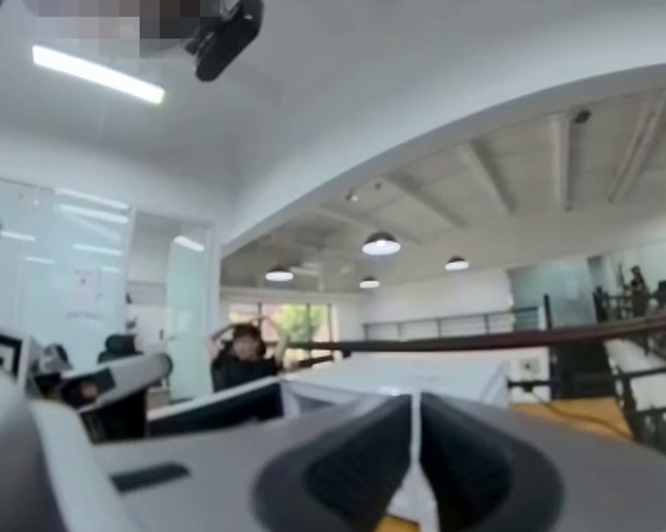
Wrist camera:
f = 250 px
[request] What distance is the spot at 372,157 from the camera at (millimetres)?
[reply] 1535 millimetres
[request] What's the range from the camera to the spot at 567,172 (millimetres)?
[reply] 2884 millimetres
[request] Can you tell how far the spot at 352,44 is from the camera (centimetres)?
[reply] 198.7 centimetres
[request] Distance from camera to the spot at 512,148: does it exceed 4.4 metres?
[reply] no
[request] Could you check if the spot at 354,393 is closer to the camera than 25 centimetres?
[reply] no
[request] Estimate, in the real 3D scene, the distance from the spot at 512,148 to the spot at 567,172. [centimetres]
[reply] 120.1 centimetres
